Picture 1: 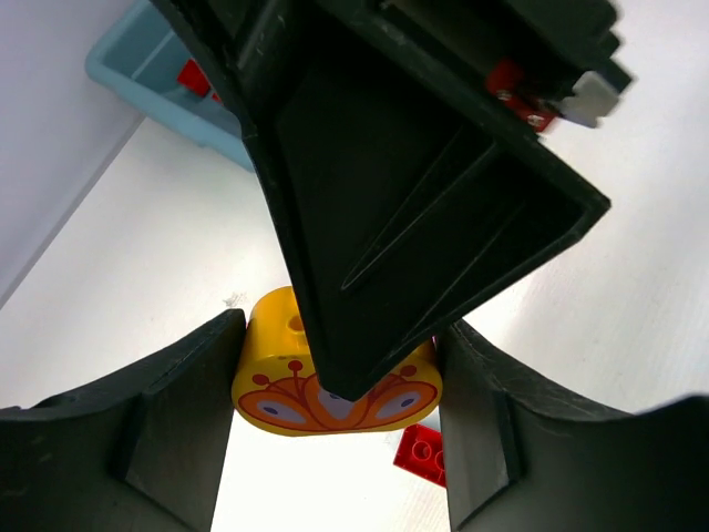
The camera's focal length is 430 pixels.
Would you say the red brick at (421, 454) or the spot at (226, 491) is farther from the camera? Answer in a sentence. Of the red brick at (421, 454) and the spot at (226, 491), the camera is farther from the spot at (226, 491).
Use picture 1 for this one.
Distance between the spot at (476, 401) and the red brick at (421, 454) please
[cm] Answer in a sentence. In the real scene, the spot at (476, 401) and the red brick at (421, 454) are separated by 22.6 cm, point to point.
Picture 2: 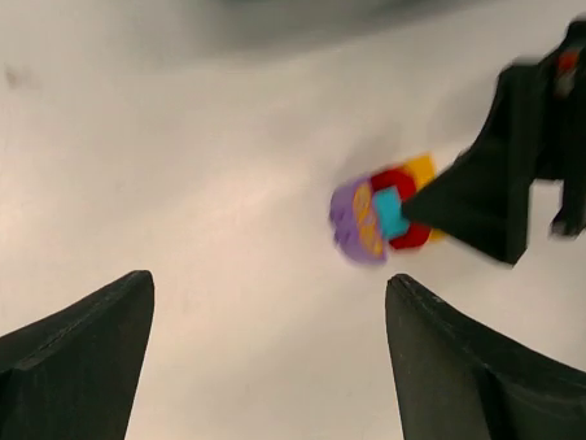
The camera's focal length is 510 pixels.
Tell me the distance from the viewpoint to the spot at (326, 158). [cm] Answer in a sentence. The distance from the camera to the spot at (326, 158) comes out to 38.6 cm.
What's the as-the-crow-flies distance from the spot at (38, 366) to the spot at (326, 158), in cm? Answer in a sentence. From the spot at (38, 366) to the spot at (326, 158) it is 32.0 cm.
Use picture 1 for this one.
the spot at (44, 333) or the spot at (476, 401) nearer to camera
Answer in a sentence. Weighing the spot at (44, 333) against the spot at (476, 401) for camera distance, the nearer is the spot at (476, 401).
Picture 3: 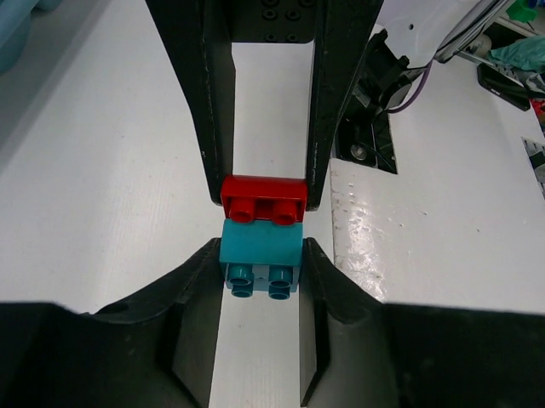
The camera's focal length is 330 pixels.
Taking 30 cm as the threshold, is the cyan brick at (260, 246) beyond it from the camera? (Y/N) N
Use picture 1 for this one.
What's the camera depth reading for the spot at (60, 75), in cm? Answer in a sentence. In camera coordinates, the spot at (60, 75) has a depth of 46.0 cm.
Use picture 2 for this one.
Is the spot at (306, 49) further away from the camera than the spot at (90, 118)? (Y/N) Y
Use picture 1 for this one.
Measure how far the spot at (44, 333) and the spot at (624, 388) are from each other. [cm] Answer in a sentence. Measured point to point, the spot at (44, 333) and the spot at (624, 388) are 55.0 cm apart.
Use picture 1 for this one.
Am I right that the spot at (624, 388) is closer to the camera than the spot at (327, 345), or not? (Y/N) N
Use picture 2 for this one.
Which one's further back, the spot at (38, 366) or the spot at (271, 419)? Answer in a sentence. Between the spot at (38, 366) and the spot at (271, 419), the one lying at greater depth is the spot at (271, 419).
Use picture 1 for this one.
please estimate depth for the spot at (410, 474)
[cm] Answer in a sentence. The camera is separated from the spot at (410, 474) by 32.6 cm.
